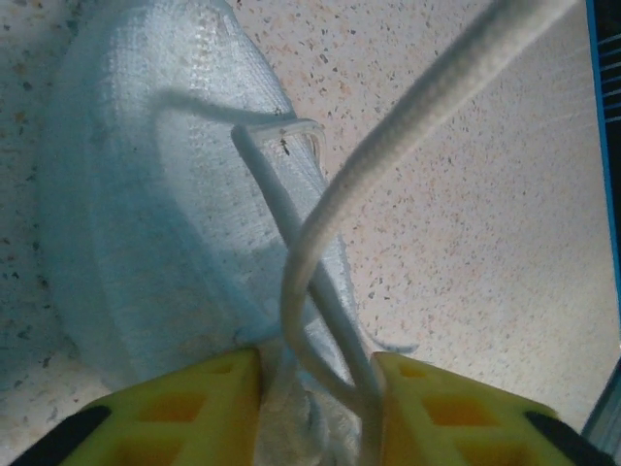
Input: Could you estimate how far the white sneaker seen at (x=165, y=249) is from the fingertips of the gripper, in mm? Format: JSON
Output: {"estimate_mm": 46}
